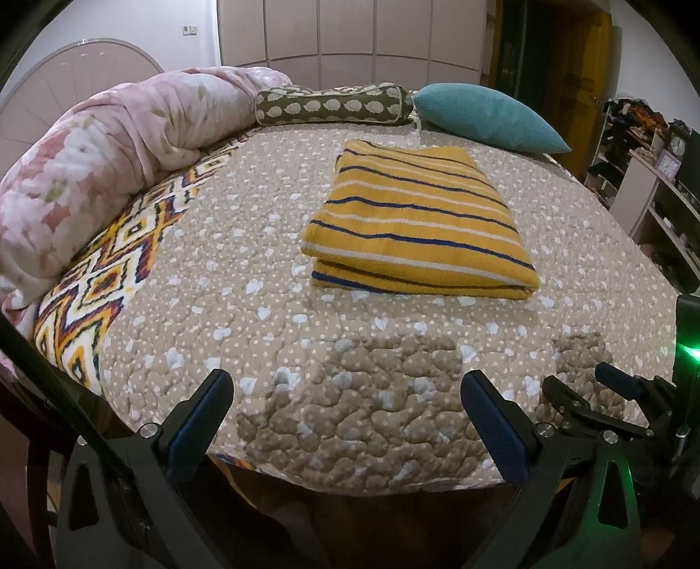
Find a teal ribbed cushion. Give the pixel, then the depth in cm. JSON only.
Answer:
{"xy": [485, 116], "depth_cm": 47.2}

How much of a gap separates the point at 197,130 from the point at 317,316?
1.799 feet

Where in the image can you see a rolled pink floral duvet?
[109,149]

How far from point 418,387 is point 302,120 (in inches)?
27.00

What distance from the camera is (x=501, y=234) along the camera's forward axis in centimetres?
21.4

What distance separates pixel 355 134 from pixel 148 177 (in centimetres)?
46.4

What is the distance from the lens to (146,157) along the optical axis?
366 mm

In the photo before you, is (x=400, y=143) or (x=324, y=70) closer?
(x=400, y=143)

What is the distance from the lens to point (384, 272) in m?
0.211

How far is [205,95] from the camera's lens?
1.369 feet

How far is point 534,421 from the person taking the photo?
0.498 feet

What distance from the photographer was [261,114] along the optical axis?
581 mm

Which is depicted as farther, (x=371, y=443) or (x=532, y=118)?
(x=532, y=118)

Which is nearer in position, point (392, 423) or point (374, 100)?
point (392, 423)

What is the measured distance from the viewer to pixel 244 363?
17.8 centimetres

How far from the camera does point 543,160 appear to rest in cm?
51.6

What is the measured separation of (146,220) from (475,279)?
0.458m

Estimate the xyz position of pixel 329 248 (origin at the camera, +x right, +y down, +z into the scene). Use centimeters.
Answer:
(-1.5, -3.5, 20.8)

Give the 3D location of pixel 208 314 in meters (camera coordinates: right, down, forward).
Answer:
(-0.117, 0.018, 0.205)
